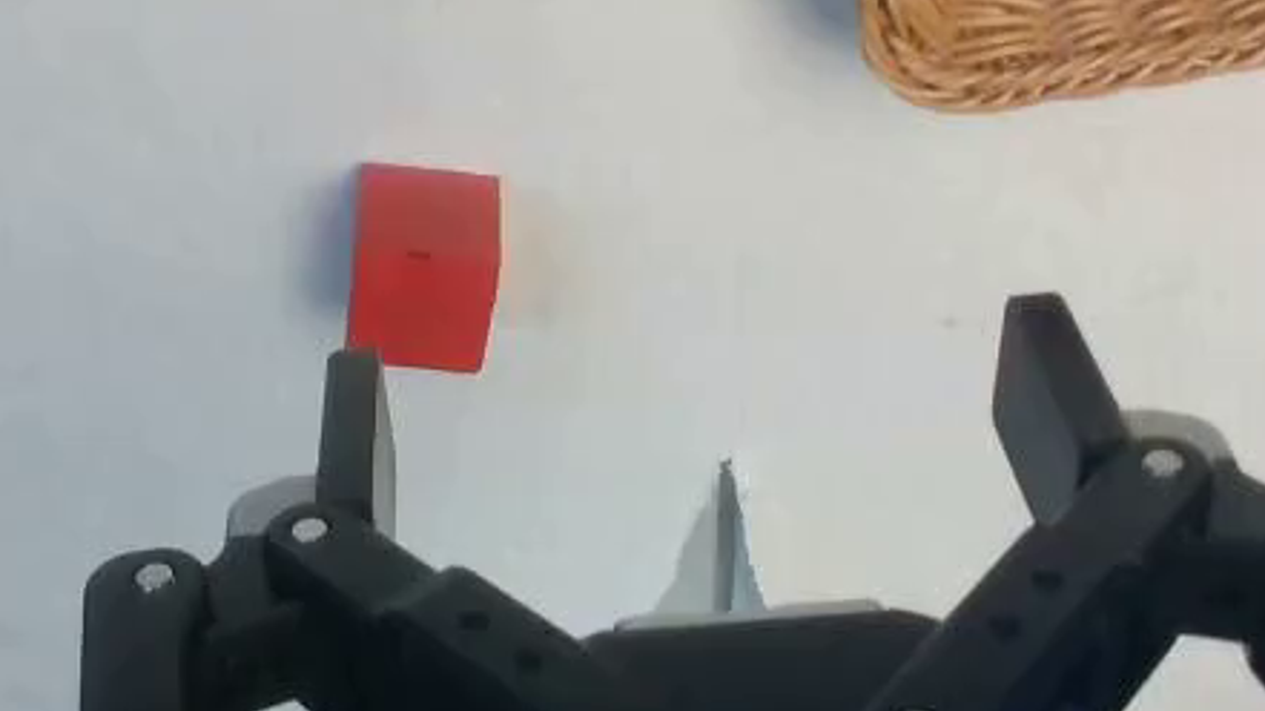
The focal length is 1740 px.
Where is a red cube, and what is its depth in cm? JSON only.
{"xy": [428, 227], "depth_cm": 58.0}
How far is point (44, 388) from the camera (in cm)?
67.6
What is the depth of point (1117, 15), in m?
0.52
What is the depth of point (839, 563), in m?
0.74
